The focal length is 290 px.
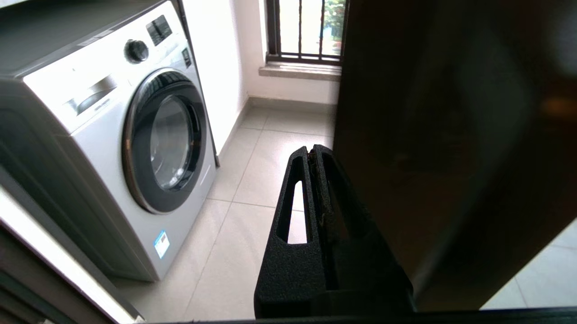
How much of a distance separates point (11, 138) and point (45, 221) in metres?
0.22

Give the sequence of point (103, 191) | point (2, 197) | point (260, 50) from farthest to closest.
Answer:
point (260, 50) → point (103, 191) → point (2, 197)

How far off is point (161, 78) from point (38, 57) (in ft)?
1.02

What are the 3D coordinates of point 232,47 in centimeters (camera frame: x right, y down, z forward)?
(-30.8, -64.5, 157.1)

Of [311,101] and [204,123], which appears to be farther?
[311,101]

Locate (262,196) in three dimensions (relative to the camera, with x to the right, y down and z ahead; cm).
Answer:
(-13.0, 15.5, 141.3)

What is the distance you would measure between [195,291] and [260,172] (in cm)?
65.3

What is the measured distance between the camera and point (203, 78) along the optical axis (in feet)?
4.15

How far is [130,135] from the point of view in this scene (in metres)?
0.77

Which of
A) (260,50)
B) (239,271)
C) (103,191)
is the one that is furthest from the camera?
(260,50)

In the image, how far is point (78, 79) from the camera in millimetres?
634

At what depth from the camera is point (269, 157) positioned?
1605mm

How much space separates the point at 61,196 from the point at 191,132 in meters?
0.47

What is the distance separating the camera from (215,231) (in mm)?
1278

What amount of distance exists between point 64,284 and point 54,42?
55.6 cm

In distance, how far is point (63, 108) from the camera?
59.7 cm

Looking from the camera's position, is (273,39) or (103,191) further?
(273,39)

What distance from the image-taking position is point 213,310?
40.98 inches

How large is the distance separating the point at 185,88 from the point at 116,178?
0.41m

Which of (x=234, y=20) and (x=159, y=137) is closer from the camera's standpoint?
(x=159, y=137)

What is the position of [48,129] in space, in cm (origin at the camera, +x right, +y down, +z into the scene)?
(-51.5, -7.7, 61.0)

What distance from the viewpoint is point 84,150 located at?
64.5cm

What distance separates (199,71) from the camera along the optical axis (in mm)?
1224
